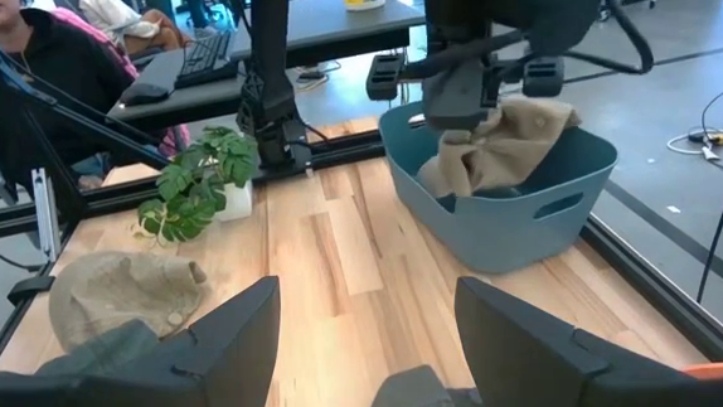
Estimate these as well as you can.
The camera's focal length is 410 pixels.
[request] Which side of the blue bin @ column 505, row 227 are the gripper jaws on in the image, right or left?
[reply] Left.
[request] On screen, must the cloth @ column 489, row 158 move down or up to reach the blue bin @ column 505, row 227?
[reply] Down.
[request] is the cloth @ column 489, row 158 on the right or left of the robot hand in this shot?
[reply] Right.
